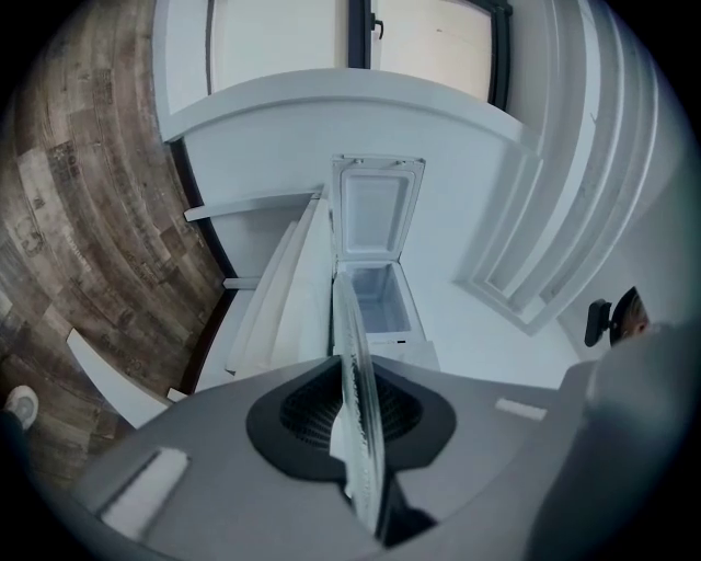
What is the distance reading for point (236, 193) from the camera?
0.603 metres

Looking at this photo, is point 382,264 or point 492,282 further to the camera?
point 492,282

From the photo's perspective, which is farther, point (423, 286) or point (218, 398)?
point (423, 286)

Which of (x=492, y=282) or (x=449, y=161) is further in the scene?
(x=492, y=282)

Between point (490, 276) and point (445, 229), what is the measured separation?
70.9cm

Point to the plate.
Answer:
[356, 362]

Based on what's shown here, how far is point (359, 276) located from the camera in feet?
2.210

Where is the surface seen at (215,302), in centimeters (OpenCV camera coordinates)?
(-79.8, 15.4, 83.9)

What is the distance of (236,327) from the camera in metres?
0.776

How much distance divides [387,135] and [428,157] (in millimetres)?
197

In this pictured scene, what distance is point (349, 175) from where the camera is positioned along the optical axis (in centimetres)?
37.3

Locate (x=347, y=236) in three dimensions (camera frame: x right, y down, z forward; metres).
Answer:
(0.001, -0.135, 0.526)

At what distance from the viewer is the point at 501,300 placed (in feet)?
3.069

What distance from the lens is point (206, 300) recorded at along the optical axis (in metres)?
0.767

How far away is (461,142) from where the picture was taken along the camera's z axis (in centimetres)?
49.8

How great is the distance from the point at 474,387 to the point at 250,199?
783 mm

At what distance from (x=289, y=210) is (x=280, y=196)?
0.096 metres

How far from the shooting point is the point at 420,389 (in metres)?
0.063
